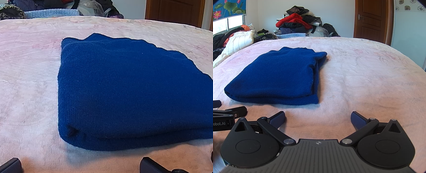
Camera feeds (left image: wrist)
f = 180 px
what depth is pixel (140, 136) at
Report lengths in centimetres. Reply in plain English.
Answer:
Approximately 14.7cm.
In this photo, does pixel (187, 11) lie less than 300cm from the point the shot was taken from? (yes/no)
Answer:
yes
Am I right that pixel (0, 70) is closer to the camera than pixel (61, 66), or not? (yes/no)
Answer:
no
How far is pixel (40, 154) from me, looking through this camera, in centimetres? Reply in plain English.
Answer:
That's 13.4cm.
